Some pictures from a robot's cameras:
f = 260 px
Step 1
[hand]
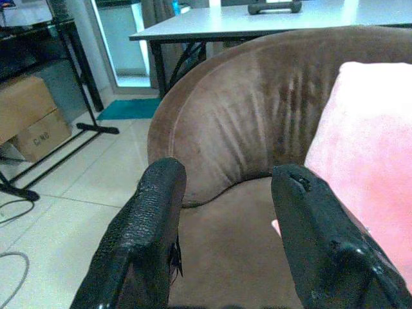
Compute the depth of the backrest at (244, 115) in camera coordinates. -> ~66.4 centimetres
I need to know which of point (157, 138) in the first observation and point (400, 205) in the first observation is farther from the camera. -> point (157, 138) in the first observation
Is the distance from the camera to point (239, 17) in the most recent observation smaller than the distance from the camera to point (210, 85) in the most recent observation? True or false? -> false
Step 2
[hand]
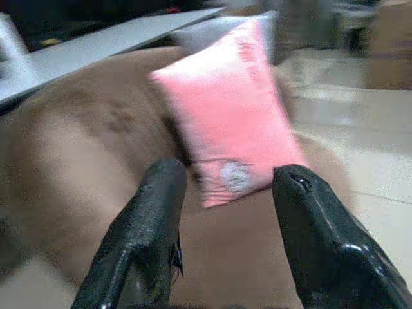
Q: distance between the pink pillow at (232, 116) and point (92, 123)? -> ~34.5 centimetres
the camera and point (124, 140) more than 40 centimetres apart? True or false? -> true
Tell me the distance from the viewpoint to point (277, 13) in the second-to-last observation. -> ~99.8 centimetres
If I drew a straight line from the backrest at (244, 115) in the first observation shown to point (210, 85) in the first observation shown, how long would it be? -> ~11.5 centimetres
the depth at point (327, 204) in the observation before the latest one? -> ~6.7 centimetres
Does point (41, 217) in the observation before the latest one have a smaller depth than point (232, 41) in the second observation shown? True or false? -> false
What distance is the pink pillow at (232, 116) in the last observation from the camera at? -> ~59.5 centimetres
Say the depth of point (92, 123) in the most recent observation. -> ~64.7 centimetres
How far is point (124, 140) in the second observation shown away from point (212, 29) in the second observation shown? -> ~39.0 centimetres
